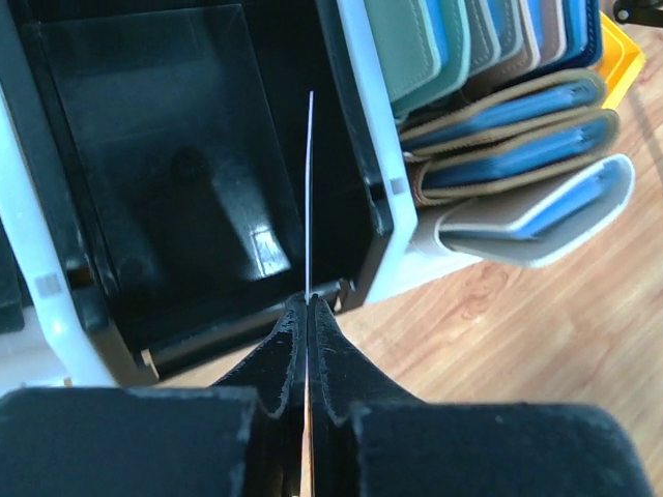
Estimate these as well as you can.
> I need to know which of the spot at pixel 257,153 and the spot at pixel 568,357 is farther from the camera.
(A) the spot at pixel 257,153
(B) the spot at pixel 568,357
(B) the spot at pixel 568,357
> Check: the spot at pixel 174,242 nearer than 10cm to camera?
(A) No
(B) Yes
(A) No
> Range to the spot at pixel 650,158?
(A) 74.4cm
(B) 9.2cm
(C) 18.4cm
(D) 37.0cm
(D) 37.0cm
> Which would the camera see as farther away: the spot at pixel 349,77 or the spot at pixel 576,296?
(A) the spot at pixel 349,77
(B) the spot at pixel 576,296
(B) the spot at pixel 576,296
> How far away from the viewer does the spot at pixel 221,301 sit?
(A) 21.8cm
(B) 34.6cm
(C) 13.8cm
(A) 21.8cm
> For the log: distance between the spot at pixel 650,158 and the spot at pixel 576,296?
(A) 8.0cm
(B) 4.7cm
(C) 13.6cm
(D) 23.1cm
(C) 13.6cm
